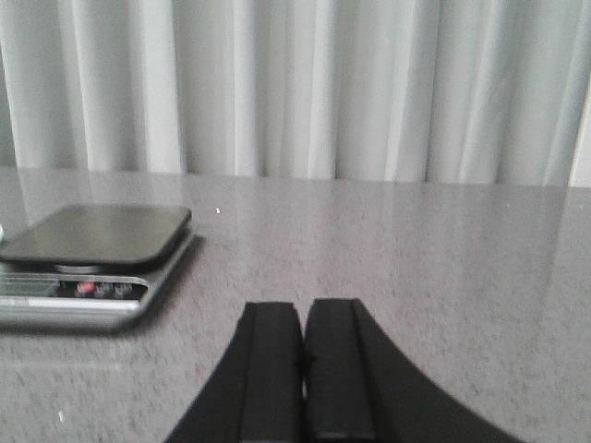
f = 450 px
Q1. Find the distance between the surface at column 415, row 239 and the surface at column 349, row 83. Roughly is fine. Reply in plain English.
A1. Straight line: 35 centimetres.

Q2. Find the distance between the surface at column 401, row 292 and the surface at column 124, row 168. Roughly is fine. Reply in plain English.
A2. Straight line: 61 centimetres.

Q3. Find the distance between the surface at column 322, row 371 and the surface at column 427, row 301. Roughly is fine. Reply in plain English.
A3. Straight line: 33 centimetres.

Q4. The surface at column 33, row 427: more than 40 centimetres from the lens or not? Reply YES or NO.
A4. NO

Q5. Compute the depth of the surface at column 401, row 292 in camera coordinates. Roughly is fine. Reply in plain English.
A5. Its depth is about 40 centimetres.

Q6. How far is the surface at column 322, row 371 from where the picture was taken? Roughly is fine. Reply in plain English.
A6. The depth is 9 centimetres.

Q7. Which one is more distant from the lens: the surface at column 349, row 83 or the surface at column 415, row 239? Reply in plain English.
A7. The surface at column 349, row 83 sits farther back.

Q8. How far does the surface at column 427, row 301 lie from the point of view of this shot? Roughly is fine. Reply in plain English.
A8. Around 39 centimetres.

